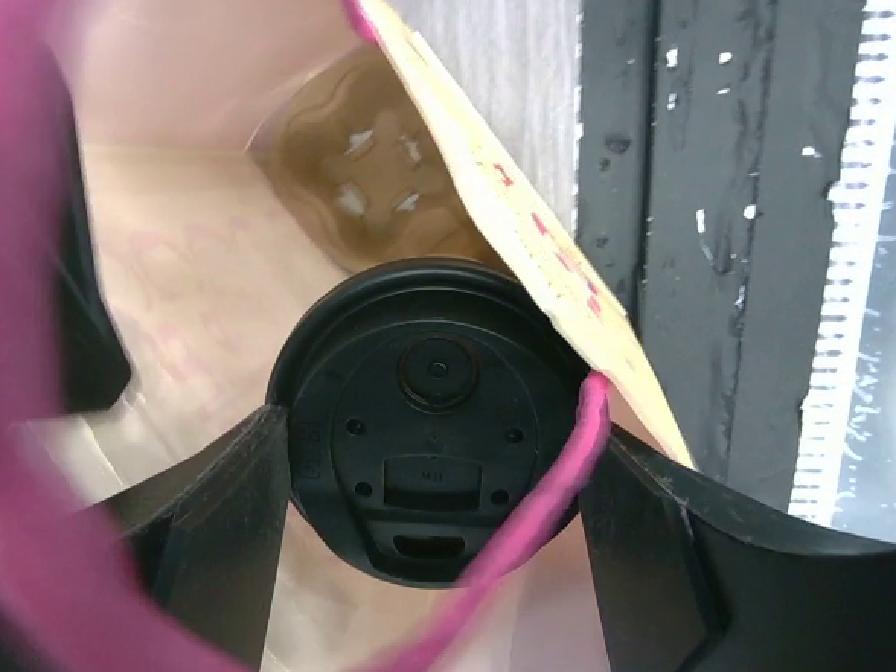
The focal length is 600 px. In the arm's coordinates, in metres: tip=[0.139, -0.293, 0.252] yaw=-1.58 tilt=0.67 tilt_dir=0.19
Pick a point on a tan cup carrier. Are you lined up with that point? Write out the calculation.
Tan cup carrier: at (348, 154)
Spot straight below the gripper: (434, 420)
Gap right in the picture: about -0.089 m
Gap up in the picture: about 0.083 m
Picture right, in the arm's axes = (cos(yaw), sin(yaw)) = (cos(-1.58), sin(-1.58)) = (-0.009, -1.000)
Picture up, in the arm's axes = (-sin(yaw), cos(yaw)) = (1.000, -0.009)
Move = gap right * picture right + gap up * picture up = -0.089 * (-0.009, -1.000) + 0.083 * (1.000, -0.009) = (0.084, 0.088) m
Target = tip + move = (0.139, -0.293) + (0.084, 0.088) = (0.223, -0.205) m
Distance to move = sqrt(0.084^2 + 0.088^2) = 0.122 m
Lined up (within 0.02 m)? 0.122 >= 0.02, so no
